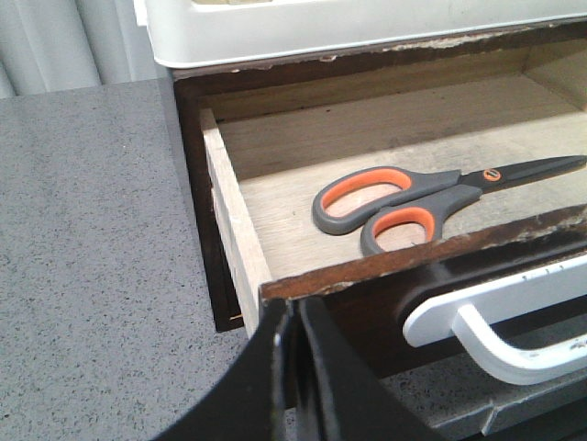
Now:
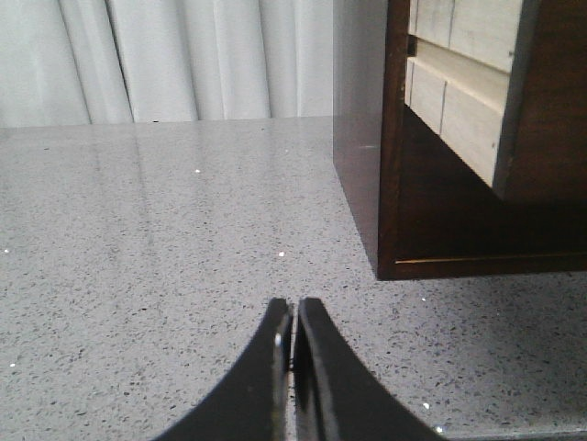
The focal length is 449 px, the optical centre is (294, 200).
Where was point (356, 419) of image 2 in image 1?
on the gripper
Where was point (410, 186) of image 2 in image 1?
hidden
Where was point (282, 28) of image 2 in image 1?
out of view
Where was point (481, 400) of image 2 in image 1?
out of view
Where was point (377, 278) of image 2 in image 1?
[217, 331]
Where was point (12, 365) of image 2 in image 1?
out of view
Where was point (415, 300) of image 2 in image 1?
hidden
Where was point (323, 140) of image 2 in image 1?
[162, 125]
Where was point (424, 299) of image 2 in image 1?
hidden
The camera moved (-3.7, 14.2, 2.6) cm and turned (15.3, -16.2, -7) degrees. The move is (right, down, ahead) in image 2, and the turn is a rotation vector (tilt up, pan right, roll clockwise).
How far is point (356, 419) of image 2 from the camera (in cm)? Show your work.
Same point in image 1: it moves with the camera, so can't triangulate
Depth ~ 6.3 cm
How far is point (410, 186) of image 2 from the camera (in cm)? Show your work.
Same point in image 1: hidden, so can't triangulate
Depth ~ 27.1 cm
